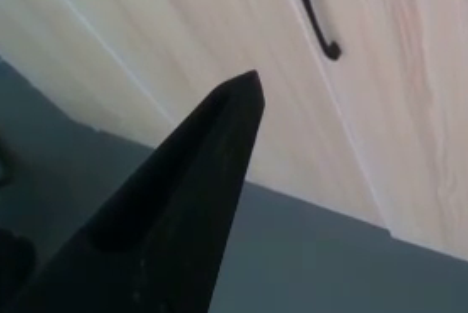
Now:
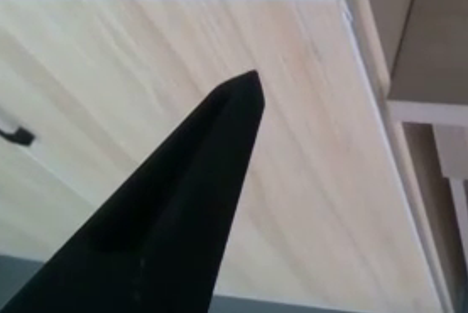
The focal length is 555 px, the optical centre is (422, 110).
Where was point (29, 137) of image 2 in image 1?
[337, 52]
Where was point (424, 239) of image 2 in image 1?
out of view
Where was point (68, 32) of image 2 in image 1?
out of view
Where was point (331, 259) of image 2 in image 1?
out of view
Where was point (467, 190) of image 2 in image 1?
out of view
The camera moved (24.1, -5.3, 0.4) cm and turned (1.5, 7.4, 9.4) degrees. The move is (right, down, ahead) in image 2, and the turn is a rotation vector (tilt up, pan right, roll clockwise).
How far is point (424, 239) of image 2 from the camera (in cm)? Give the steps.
In image 1: out of view, so can't triangulate
Depth ≈ 67.0 cm
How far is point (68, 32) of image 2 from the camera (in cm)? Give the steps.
In image 1: out of view, so can't triangulate
Depth ≈ 43.1 cm
